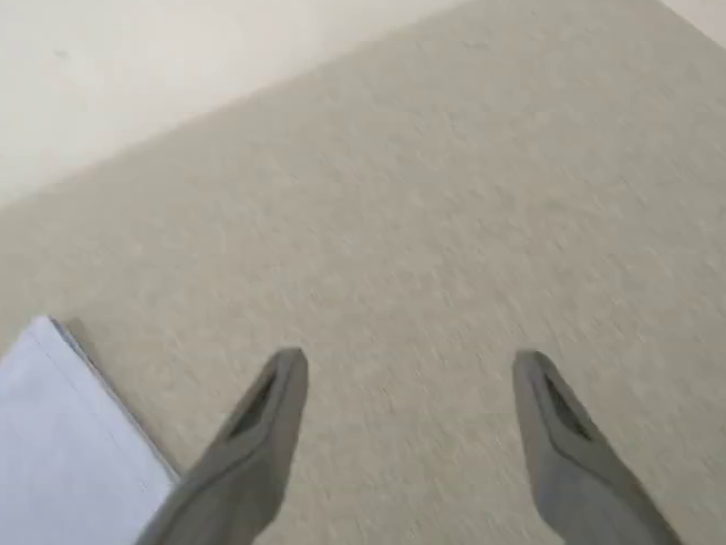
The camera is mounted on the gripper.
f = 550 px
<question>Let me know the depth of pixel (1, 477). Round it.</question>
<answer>0.27 m</answer>
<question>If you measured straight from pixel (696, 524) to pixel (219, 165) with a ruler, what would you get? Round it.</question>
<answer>0.33 m</answer>
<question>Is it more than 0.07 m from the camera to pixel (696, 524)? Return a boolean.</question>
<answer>True</answer>
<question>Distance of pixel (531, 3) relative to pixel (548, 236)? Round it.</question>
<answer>0.22 m</answer>
